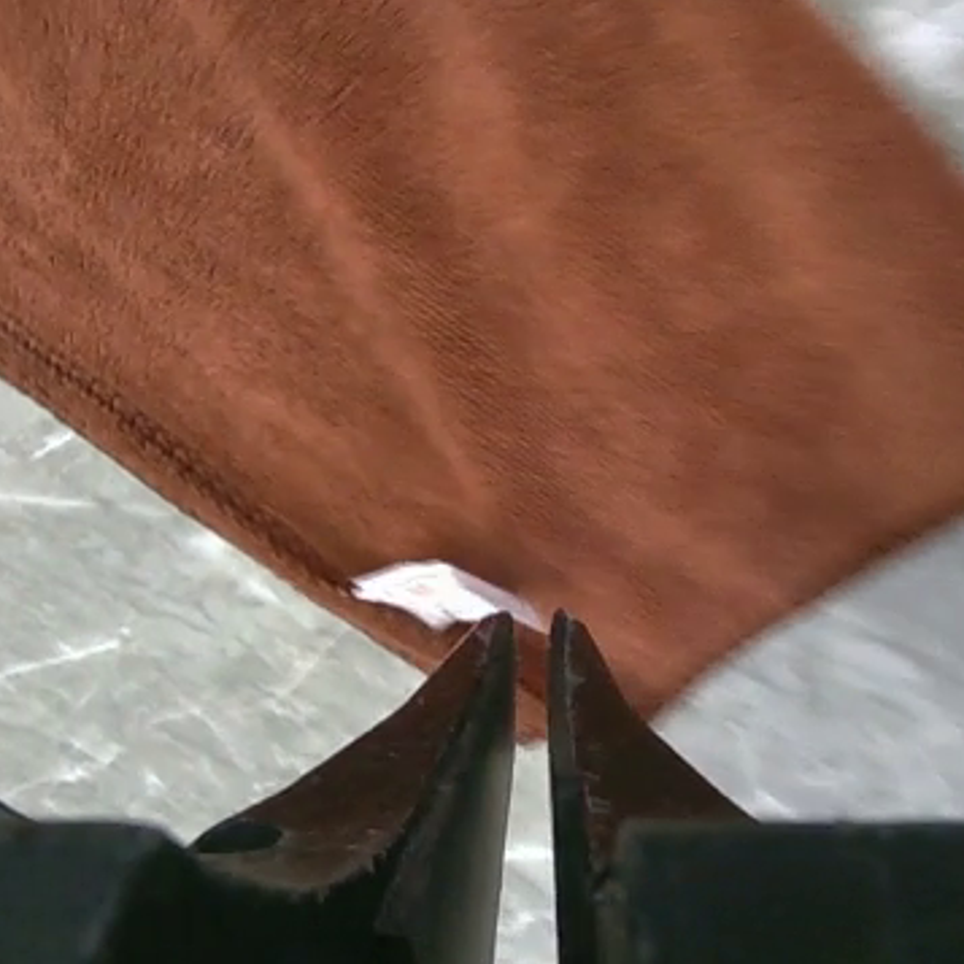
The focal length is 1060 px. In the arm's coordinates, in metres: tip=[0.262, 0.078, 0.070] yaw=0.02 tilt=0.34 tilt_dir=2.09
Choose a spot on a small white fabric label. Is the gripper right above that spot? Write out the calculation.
Small white fabric label: pixel (441, 595)
Going straight down, the gripper lands at: (593, 445)
Offset right in the image: about -0.032 m
Offset up in the image: about -0.039 m
Image right, in the arm's axes = (cos(yaw), sin(yaw)) = (cos(0.02), sin(0.02)) = (1.000, 0.020)
Image up, in the arm's axes = (-sin(yaw), cos(yaw)) = (-0.020, 1.000)
Move = offset right * image right + offset up * image up = -0.032 * (1.000, 0.020) + (-0.039) * (-0.020, 1.000) = (-0.031, -0.040) m
Target = tip + move = (0.262, 0.078) + (-0.031, -0.040) = (0.231, 0.038) m
Length of the move = sqrt((-0.031)^2 + (-0.040)^2) = 0.051 m
Lined up (within 0.02 m)? 0.051 >= 0.02, so no
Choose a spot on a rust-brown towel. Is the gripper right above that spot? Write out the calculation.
Rust-brown towel: pixel (452, 217)
Going straight down, the gripper lands at: (593, 445)
Offset right in the image: about -0.023 m
Offset up in the image: about 0.041 m
Image right, in the arm's axes = (cos(yaw), sin(yaw)) = (cos(0.02), sin(0.02)) = (1.000, 0.020)
Image up, in the arm's axes = (-sin(yaw), cos(yaw)) = (-0.020, 1.000)
Move = offset right * image right + offset up * image up = -0.023 * (1.000, 0.020) + 0.041 * (-0.020, 1.000) = (-0.024, 0.041) m
Target = tip + move = (0.262, 0.078) + (-0.024, 0.041) = (0.238, 0.119) m
Length of the move = sqrt((-0.024)^2 + 0.041^2) = 0.048 m
Lined up (within 0.02 m)? 0.048 >= 0.02, so no
